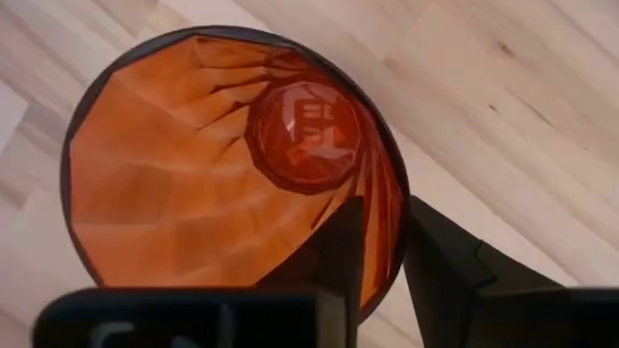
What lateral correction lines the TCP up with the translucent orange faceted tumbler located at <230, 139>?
49 millimetres to the left.
